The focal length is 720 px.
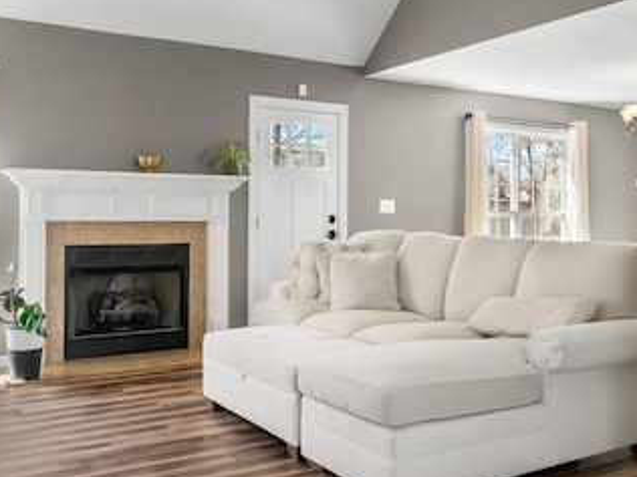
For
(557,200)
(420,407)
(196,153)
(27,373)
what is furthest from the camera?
(557,200)

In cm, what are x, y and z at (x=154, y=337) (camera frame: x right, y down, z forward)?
(-132, 79, 598)

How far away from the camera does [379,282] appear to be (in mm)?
4755

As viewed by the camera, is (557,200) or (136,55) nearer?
(136,55)

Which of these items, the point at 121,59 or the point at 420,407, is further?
the point at 121,59

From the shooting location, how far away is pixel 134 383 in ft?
16.6

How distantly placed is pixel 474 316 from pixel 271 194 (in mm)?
3112

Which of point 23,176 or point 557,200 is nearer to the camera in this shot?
point 23,176

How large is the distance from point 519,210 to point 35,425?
5.76 meters

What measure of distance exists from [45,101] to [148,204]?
107cm

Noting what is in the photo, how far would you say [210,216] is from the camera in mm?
6076

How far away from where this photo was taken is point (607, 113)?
8.73 metres

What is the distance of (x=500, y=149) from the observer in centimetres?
804

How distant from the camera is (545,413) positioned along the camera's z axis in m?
3.10

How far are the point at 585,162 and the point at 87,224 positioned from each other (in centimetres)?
566

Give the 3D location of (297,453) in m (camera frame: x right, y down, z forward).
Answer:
(-0.09, 1.00, 3.41)

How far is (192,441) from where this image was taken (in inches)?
146

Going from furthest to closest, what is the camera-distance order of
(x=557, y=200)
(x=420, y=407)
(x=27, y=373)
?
(x=557, y=200) → (x=27, y=373) → (x=420, y=407)

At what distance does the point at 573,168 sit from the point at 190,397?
5616 mm

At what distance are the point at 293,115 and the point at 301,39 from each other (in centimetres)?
69

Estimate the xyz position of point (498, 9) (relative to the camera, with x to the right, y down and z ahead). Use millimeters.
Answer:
(1335, -1698, 5245)

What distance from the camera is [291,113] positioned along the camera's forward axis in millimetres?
6682

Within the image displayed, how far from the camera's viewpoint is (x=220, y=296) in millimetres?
6107
